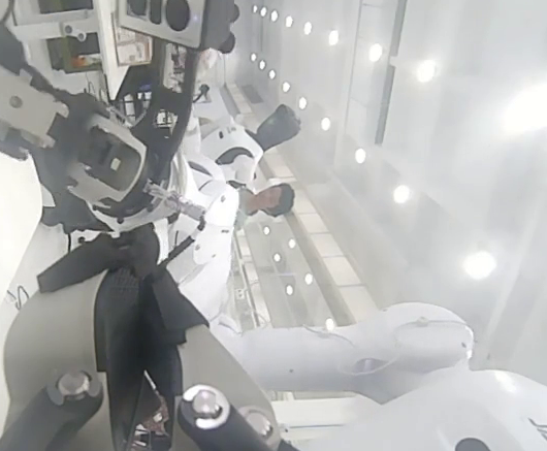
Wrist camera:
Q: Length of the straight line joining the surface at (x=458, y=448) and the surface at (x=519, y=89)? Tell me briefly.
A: 4.8 metres or so.
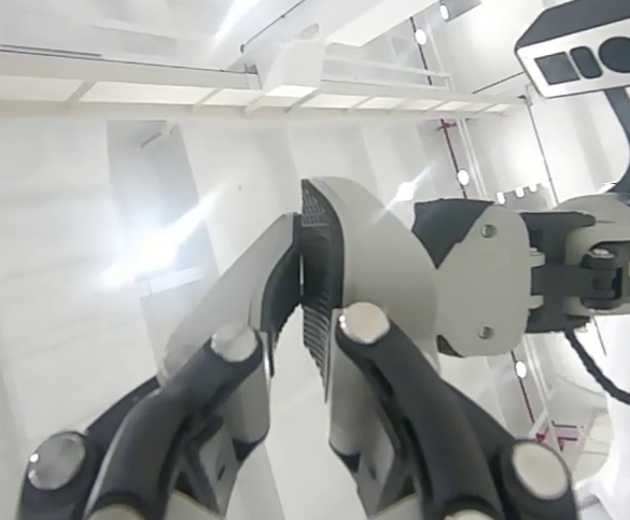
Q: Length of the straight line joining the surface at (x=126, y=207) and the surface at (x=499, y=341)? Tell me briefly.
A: 5.2 metres or so.
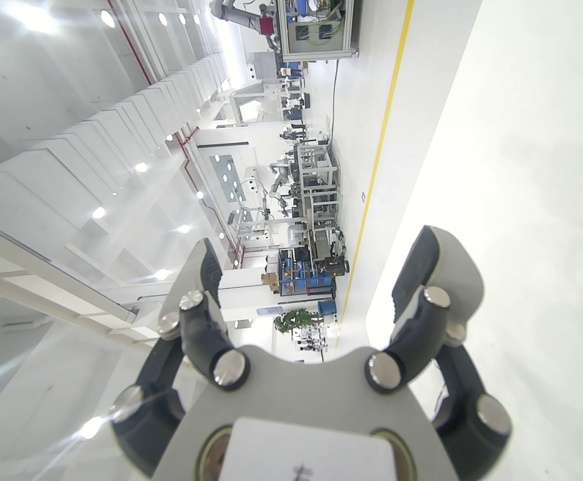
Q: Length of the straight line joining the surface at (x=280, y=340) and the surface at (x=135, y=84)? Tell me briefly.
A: 7.4 metres or so.
